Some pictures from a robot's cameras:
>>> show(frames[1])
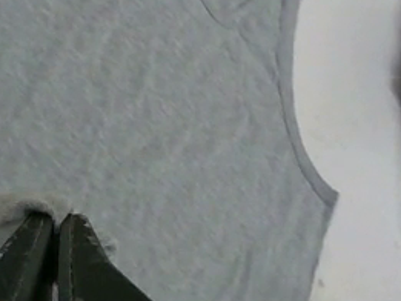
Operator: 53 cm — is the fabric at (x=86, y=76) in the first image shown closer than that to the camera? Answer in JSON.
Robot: {"result": true}
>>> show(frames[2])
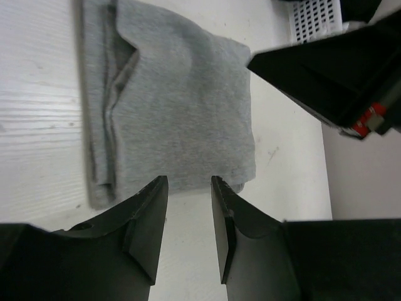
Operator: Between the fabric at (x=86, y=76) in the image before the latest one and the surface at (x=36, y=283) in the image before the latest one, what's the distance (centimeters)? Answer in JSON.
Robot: {"result_cm": 29.9}
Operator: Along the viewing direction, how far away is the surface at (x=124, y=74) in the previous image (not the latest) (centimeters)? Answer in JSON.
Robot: {"result_cm": 41.9}
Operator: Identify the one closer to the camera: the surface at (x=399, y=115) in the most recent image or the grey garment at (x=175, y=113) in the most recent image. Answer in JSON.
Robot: {"result": "surface at (x=399, y=115) in the most recent image"}
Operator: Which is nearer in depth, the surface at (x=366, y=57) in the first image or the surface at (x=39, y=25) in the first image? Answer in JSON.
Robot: {"result": "surface at (x=39, y=25) in the first image"}
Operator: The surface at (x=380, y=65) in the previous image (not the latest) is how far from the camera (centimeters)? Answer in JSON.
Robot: {"result_cm": 75.2}
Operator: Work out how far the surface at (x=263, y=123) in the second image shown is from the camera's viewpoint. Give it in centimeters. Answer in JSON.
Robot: {"result_cm": 40.9}
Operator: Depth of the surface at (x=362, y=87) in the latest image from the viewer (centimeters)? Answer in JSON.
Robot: {"result_cm": 15.6}
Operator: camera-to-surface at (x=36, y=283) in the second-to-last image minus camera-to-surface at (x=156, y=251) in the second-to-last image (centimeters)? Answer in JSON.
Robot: {"result_cm": -31.1}
